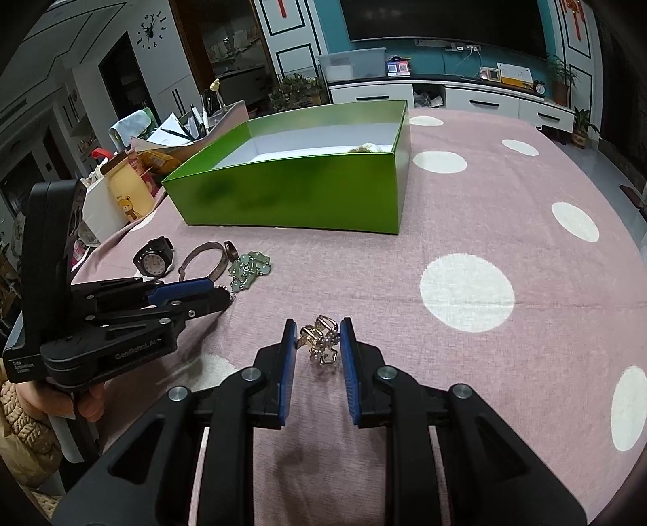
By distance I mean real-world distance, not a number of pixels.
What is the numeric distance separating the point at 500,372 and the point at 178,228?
0.38 meters

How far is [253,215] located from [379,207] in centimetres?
12.8

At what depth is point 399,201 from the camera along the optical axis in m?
0.18

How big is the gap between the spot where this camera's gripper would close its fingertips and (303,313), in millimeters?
43

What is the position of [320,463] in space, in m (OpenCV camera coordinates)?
(0.000, 0.105, 0.100)

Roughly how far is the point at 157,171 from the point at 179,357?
1.572 feet

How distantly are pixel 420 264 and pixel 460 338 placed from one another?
0.07m

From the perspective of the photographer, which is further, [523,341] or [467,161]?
[467,161]

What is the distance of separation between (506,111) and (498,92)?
0.16 metres

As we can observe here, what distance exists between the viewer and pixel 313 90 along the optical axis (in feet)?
5.37

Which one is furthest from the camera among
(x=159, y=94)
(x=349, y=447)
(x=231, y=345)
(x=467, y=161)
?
(x=159, y=94)

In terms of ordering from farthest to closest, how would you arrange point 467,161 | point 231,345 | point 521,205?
point 467,161 > point 521,205 > point 231,345

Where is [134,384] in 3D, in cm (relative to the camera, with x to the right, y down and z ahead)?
(-15.9, 10.4, 15.0)

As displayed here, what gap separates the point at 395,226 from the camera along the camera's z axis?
19.6cm

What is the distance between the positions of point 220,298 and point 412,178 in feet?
0.77

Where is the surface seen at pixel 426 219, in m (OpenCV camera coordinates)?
(0.095, -0.039, 0.208)

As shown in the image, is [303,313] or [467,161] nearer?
[303,313]

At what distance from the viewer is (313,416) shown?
119 millimetres

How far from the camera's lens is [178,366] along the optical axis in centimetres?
15.8

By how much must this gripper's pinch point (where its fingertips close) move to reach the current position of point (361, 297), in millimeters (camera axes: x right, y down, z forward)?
(27, -13, 39)

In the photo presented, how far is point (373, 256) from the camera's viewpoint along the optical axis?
0.632ft

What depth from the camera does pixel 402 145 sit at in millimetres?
200

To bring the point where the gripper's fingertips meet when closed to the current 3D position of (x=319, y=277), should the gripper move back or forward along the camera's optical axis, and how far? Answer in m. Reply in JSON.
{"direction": "forward", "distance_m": 0.061}

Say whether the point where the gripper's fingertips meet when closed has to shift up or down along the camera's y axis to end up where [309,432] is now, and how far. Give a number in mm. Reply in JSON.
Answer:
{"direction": "down", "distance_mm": 56}

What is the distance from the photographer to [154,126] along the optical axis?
0.55 metres

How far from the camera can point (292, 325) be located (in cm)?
11.5
